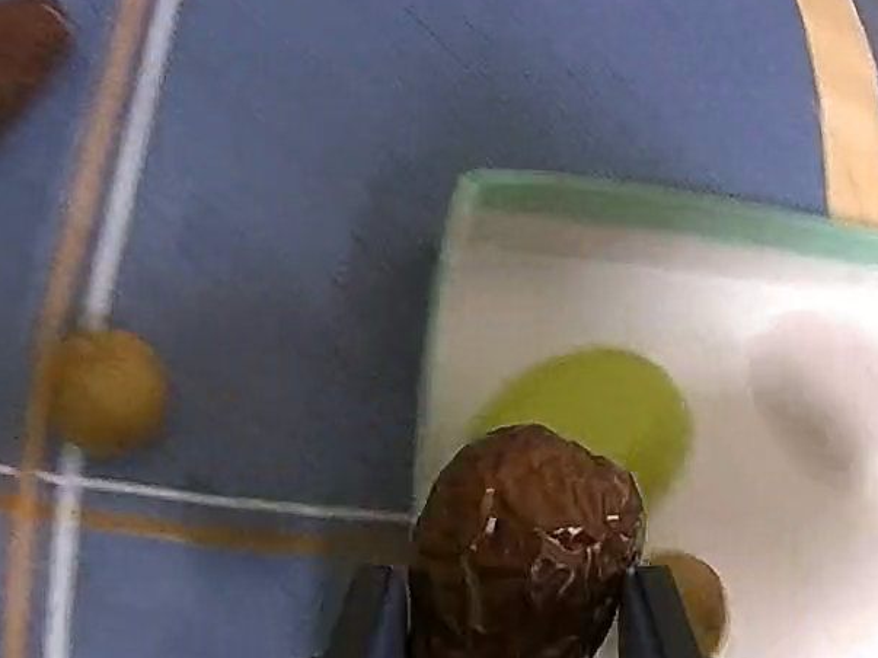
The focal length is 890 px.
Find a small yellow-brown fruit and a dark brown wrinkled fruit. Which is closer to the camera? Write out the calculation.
Small yellow-brown fruit: at (107, 390), depth ≈ 16.4 cm
Dark brown wrinkled fruit: at (517, 620), depth ≈ 11.3 cm
Comparison: 11.3 < 16.4
Closer: dark brown wrinkled fruit
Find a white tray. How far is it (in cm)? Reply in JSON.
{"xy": [837, 242], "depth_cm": 21.7}
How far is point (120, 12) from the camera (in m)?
0.21
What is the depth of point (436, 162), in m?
0.22
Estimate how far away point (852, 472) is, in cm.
22.1
